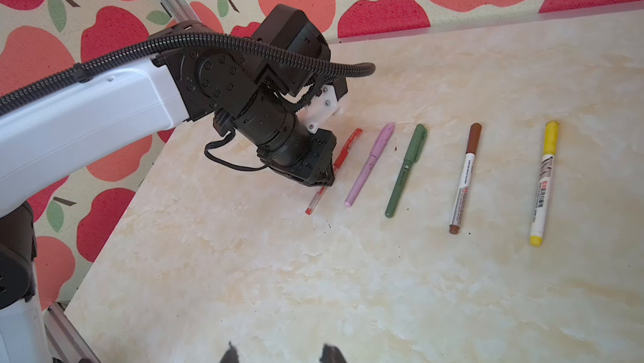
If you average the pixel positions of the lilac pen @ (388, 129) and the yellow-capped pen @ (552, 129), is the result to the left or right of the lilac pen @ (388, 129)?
Right.

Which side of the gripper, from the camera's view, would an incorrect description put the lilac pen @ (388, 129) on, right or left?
Left.

